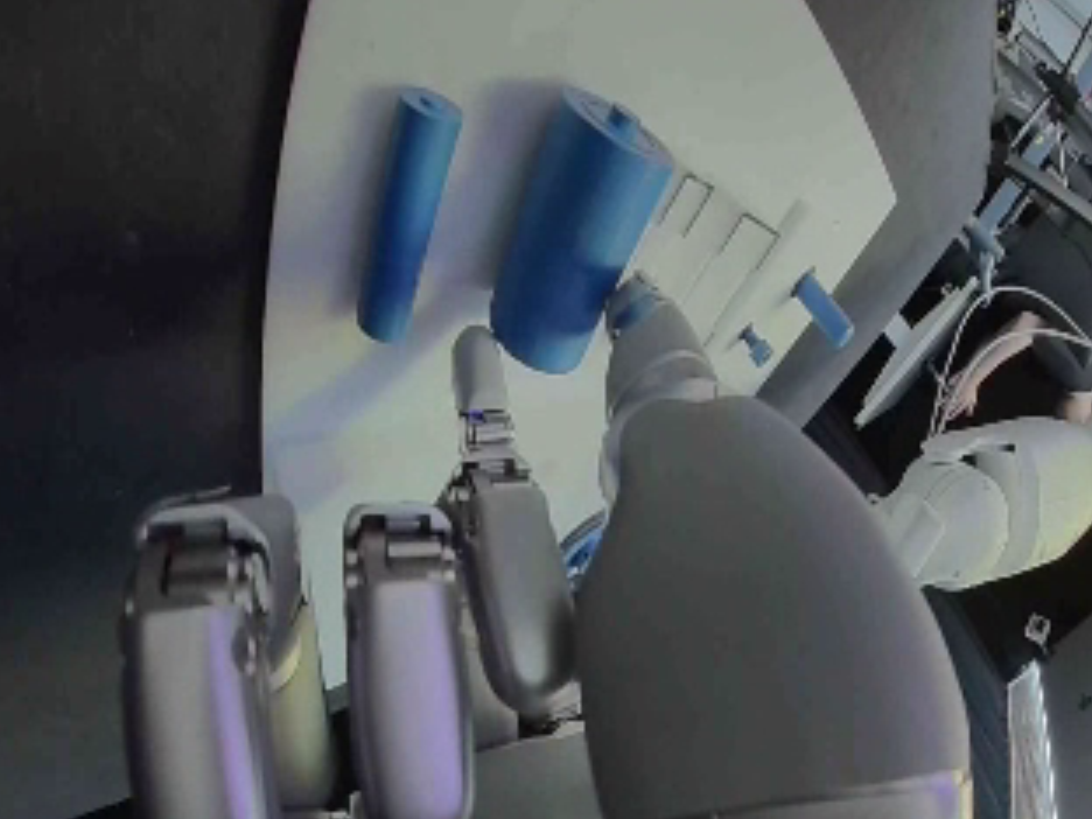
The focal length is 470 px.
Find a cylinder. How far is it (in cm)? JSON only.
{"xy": [600, 176], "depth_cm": 10.4}
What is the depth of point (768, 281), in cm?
25.0
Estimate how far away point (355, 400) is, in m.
0.14
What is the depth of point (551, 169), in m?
0.11
